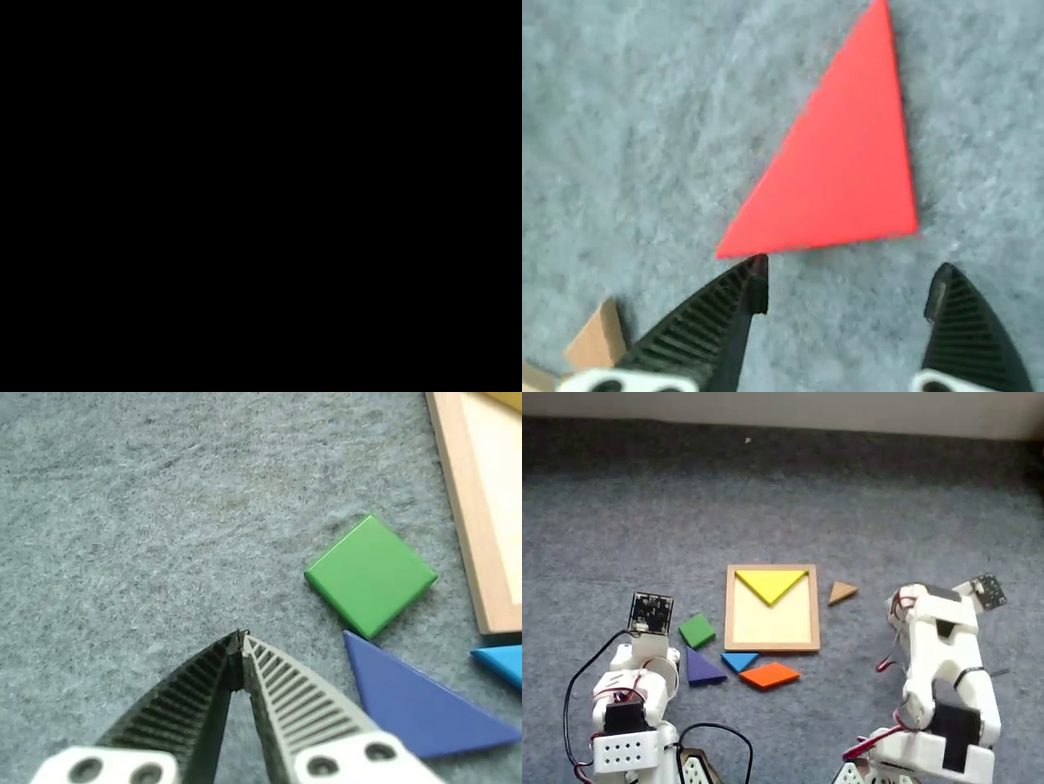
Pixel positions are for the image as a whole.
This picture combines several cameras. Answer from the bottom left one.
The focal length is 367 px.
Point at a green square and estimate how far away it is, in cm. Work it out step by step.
Pixel: (371, 574)
Edges: (334, 609), (404, 543)
Size in pixels = sqrt((404 - 334)^2 + (609 - 543)^2) = 96 px
Physical size: about 3.6 cm
Distance = focal length * physical size / size in pixels = 367 * 3.6 / 96 = 13.8 cm
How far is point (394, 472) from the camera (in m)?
0.153
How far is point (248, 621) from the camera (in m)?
0.150
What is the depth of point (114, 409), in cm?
18.6
